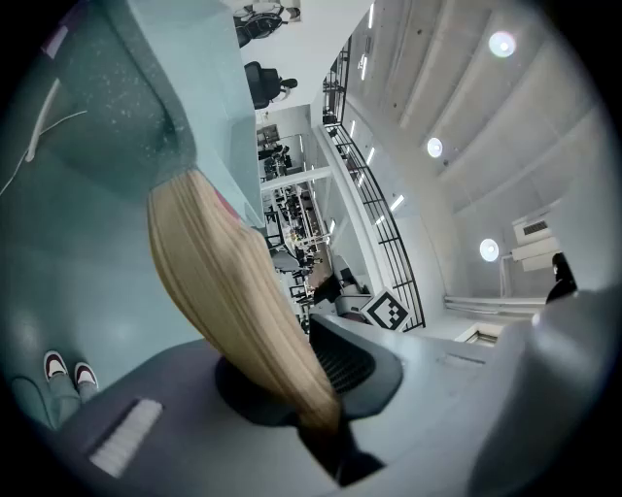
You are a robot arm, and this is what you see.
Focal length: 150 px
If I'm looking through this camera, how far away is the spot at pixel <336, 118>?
4.73 m
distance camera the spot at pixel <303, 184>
4.85 m
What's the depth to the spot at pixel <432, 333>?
3.22 m
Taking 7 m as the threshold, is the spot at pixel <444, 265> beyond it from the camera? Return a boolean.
false
